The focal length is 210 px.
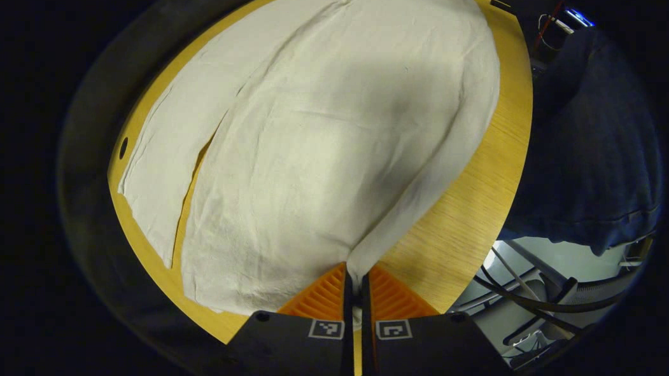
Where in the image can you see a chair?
(526, 292)

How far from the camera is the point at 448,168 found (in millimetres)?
128

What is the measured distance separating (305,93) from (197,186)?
0.475ft

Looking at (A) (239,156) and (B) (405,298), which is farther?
(A) (239,156)

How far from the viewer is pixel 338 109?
145mm

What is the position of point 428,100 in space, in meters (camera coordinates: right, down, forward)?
(0.071, -0.078, 0.132)

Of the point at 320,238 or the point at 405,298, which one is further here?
the point at 320,238

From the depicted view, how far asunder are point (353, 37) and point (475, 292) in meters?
1.249

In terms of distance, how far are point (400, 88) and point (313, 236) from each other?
0.477 ft

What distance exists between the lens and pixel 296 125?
0.153 m

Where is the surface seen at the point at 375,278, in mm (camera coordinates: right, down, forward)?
(24, 66, 115)

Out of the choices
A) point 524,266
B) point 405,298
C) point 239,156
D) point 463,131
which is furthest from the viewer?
point 524,266

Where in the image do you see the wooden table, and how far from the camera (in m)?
[482, 204], 0.133 m

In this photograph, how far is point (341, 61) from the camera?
0.151 m

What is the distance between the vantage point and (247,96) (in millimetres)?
166

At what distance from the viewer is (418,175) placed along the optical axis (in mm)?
133

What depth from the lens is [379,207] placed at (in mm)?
140

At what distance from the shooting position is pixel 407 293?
90mm

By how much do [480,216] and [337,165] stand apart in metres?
0.125
